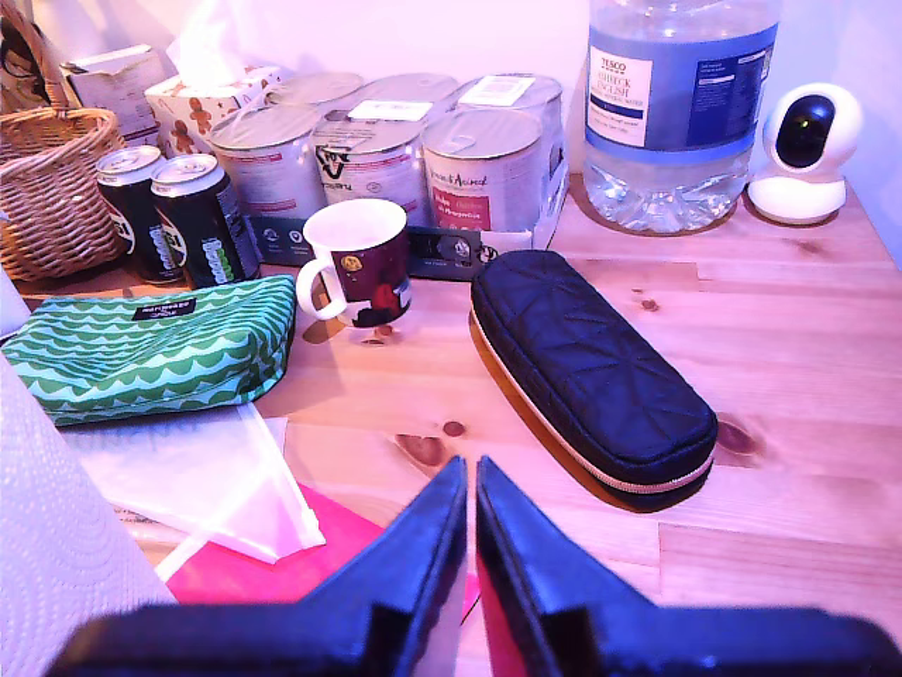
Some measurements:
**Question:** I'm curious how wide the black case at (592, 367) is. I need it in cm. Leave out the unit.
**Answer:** 9.6

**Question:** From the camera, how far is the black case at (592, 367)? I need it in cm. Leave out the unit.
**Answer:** 40.0

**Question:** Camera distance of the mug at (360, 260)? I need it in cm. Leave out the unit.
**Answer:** 48.5

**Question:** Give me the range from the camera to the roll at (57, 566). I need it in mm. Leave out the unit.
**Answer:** 208

